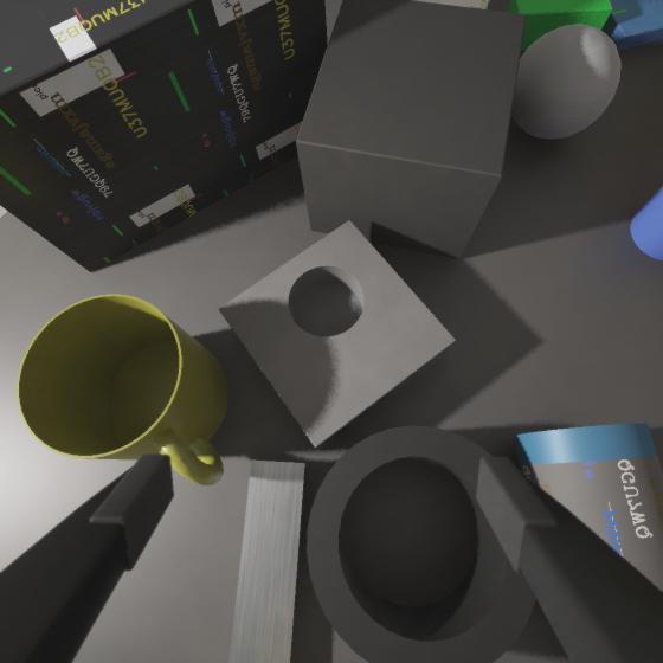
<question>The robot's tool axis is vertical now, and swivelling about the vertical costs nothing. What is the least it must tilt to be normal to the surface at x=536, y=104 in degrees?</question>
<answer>78</answer>
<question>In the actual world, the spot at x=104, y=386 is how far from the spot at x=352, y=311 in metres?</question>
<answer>0.159</answer>
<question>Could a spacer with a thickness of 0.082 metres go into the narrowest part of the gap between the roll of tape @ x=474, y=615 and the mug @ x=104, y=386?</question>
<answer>nope</answer>
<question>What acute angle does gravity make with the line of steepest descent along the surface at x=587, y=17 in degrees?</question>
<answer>1</answer>
